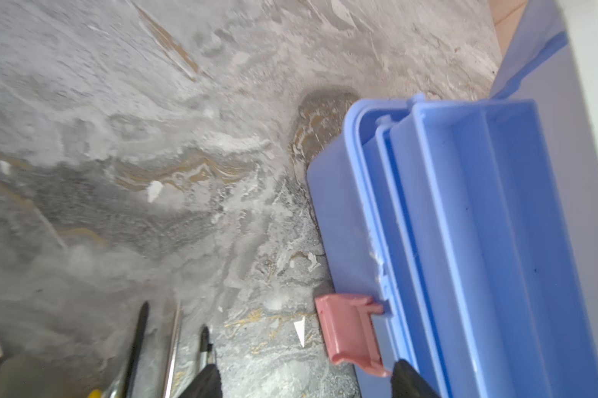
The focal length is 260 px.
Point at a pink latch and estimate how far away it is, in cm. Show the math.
Position in the image: (345, 310)
Edges: (348, 294), (355, 364)
Span in the image = sqrt((355 - 348)^2 + (364 - 294)^2) = 70 px
True span ≈ 4.7 cm
Depth = focal length * true span / span in the image = 260 * 4.7 / 70 = 17.5 cm
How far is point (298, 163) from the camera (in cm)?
21.3
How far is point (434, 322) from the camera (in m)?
0.15
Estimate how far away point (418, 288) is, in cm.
14.6
